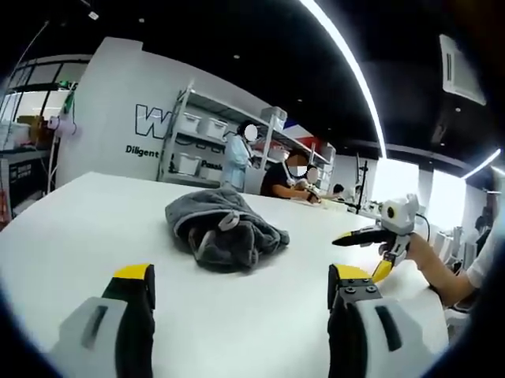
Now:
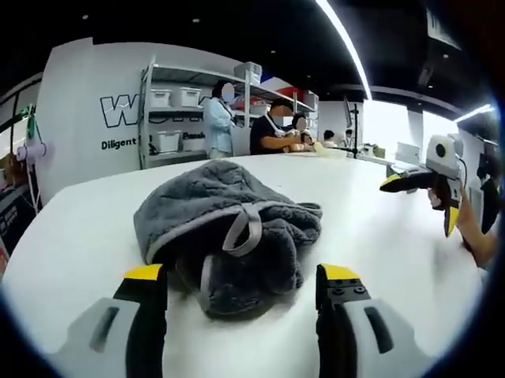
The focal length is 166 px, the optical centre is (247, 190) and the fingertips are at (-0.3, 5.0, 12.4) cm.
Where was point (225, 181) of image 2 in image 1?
[227, 199]
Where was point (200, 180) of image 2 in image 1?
[214, 195]
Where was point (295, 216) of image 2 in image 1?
[260, 224]
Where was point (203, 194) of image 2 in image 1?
[214, 201]
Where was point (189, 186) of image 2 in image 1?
[207, 196]
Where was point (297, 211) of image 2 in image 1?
[262, 223]
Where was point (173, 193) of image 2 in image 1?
[197, 198]
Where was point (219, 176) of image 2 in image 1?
[225, 196]
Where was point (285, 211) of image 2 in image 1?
[254, 220]
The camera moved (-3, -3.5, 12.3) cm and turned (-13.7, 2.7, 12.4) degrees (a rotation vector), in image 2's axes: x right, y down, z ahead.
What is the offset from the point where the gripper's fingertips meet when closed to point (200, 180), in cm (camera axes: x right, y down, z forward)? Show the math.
Match in image 1: (214, 195)
Lens distortion: small
Corrected for the turn = (214, 195) rotated by (13.7, -2.7, -12.4) degrees = (203, 163)
Disparity in y = 163 − 180 = -17 px
Pixels from centre = 163 − 190 = -27 px
Depth = (focal length × move down − pixels from centre × move ahead) ÷ disparity = (166 × (-3.5) − (-27) × 12.3) ÷ (-17) = (-581 − (-332.1)) ÷ (-17) = -248.9 ÷ (-17) = 14.6 cm
Right of the camera = (x − centre x) × depth ÷ focal length = (200 − 247) × 14.6 ÷ 166 = -4.1 cm
Down from the camera = (y − centre y) × depth ÷ focal length = (180 − 190) × 14.6 ÷ 166 = -0.9 cm
From the fingertips = (right, down, depth) − fingertips = (-4.1, -0.9, 14.6) − (-0.3, 5.0, 12.4) = (-3.8, -5.9, 2.2) cm
Would the fingertips close on that exact spot? no
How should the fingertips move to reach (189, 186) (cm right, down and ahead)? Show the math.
Match in image 1: (207, 196)
Lens distortion: too large to triangulate
Depth ≈ 14.6 cm
Right of the camera ≈ -5.3 cm
Down from the camera ≈ -0.4 cm
From the fingertips = (right, down, depth) − fingertips = (-5.3, -0.4, 14.6) − (-0.3, 5.0, 12.4) = (-5.0, -5.4, 2.2) cm
Would the fingertips close on that exact spot? no
